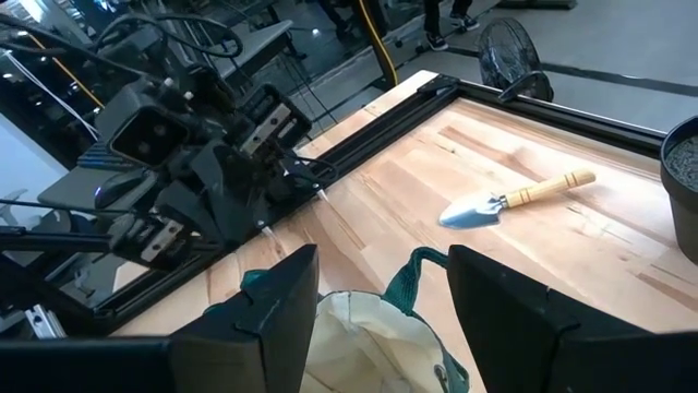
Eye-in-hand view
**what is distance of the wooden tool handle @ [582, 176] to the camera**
Relative to the camera, the wooden tool handle sits at a depth of 386 millimeters.

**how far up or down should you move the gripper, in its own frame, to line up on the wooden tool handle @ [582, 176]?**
In the gripper's frame, the vertical correction needed to align with the wooden tool handle @ [582, 176] is 59 millimeters down.

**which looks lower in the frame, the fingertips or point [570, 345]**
In the frame, point [570, 345] appears lower than the fingertips.

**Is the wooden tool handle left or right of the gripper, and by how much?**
The horizontal offset in the image from the tool tip to the wooden tool handle is 239 millimeters to the right.

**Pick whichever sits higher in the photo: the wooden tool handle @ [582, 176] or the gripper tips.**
In the photo, the wooden tool handle @ [582, 176] appears higher than the gripper tips.

